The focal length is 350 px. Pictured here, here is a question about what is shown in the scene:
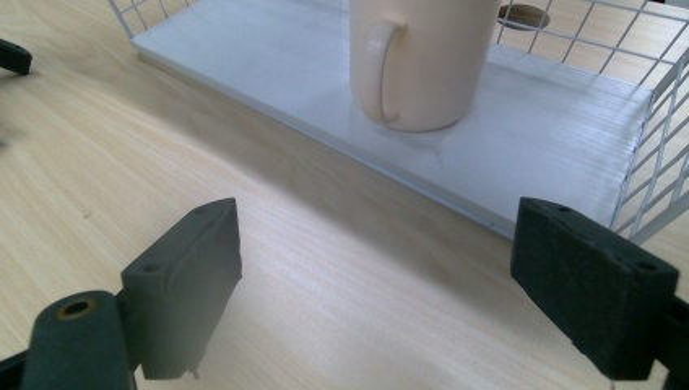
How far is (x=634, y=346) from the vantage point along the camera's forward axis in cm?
6.7

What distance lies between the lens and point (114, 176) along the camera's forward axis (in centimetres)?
24.1

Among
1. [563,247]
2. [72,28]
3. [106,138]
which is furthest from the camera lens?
[72,28]

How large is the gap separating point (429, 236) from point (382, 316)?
53mm

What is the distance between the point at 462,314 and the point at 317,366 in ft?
0.244

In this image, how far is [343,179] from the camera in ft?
0.745

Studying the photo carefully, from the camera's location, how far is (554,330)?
6.55 inches

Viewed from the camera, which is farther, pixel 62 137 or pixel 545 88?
pixel 62 137

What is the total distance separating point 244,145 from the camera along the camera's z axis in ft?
0.822

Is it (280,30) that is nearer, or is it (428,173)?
(428,173)

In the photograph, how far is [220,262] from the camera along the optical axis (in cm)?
8.5

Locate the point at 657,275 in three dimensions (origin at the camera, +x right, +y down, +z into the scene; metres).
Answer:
(0.056, 0.014, 0.063)

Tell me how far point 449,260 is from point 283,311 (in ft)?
0.300

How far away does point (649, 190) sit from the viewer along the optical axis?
16.0 centimetres

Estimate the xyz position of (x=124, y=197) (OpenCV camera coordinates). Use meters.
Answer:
(-0.143, 0.001, 0.230)

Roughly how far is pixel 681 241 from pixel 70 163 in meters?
0.386

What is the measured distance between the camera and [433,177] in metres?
0.203

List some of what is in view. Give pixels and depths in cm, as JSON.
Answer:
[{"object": "cream mug", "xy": [423, 60], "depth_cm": 17.8}]
